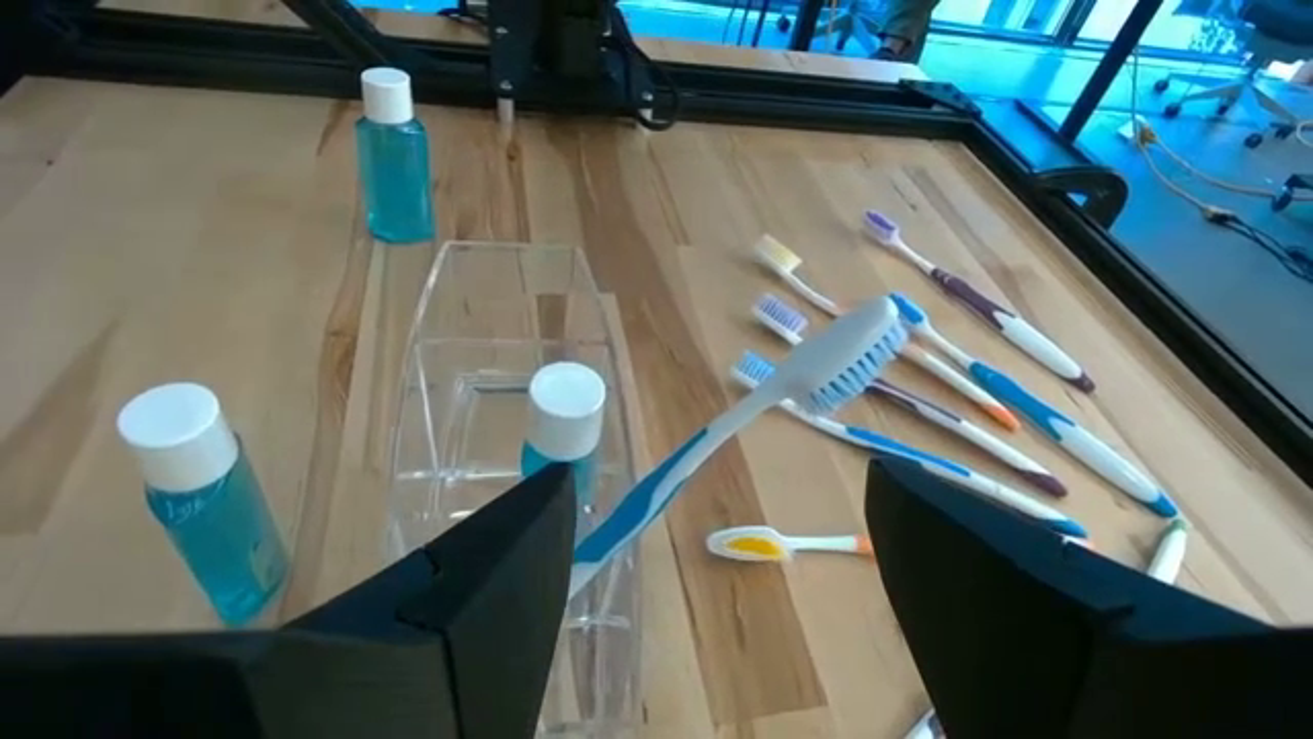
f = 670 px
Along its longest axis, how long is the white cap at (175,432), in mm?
Around 29 mm
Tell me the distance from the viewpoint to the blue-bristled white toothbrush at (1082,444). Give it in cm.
Around 34.3 cm
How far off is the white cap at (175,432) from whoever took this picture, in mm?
Around 168 mm
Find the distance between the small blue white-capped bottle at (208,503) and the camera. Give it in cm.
Around 18.4 cm
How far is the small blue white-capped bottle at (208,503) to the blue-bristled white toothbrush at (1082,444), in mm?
Around 379 mm
